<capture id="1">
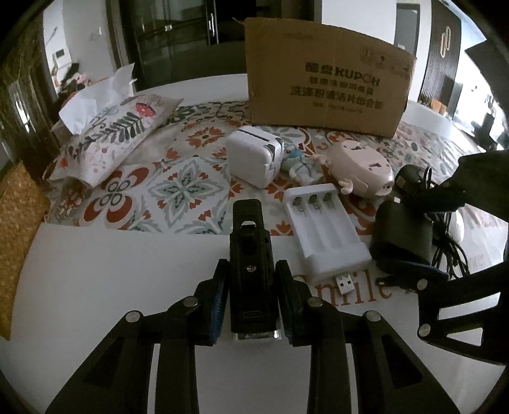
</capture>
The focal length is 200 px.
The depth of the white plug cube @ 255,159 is 14.8 centimeters.
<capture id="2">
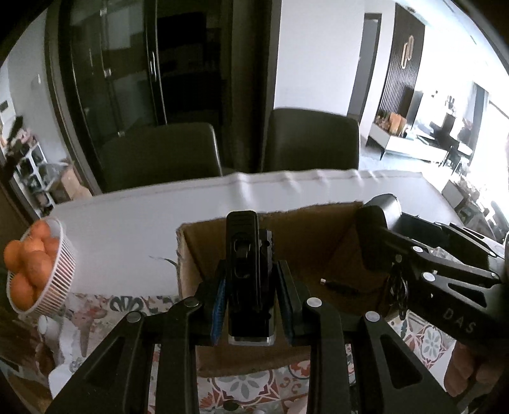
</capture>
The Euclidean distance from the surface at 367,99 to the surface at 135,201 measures 300.5 centimeters.
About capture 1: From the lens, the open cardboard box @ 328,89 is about 18.5 centimeters away.
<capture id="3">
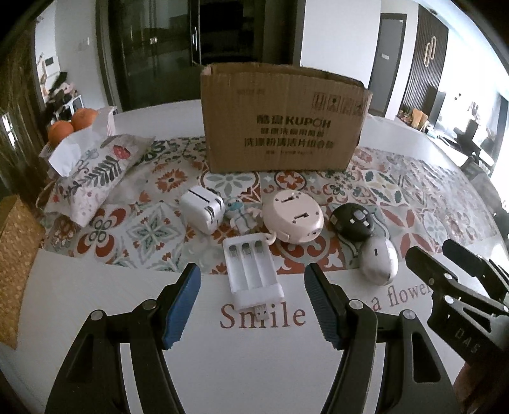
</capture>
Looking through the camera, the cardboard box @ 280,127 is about 23.2 centimeters away.
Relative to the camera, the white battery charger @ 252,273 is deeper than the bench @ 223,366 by 5.2 centimeters.
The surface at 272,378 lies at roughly 12.8 centimeters from the camera.
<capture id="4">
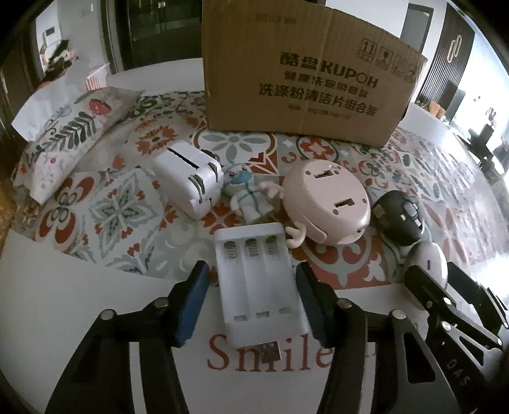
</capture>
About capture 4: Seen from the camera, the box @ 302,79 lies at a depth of 14.1 centimeters.
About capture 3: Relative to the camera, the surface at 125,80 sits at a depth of 108.1 centimeters.
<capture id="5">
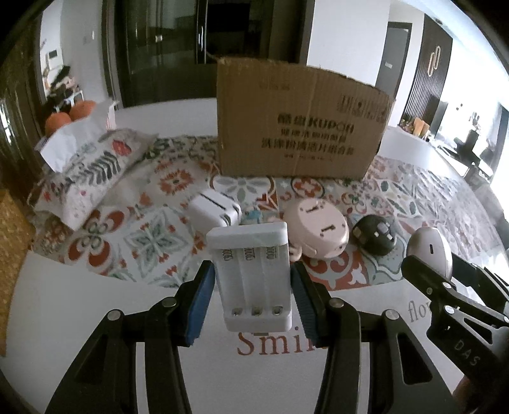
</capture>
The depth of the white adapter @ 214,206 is 16.8 centimeters.
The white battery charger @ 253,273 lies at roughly 11.2 centimeters from the camera.
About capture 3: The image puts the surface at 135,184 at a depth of 27.7 centimeters.
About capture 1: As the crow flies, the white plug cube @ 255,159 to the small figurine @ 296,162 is 4.2 centimeters.
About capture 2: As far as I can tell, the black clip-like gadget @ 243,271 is 9.5 centimeters from the camera.
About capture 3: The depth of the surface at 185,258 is 20.1 centimeters.
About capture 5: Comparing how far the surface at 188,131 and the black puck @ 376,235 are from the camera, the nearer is the black puck @ 376,235.
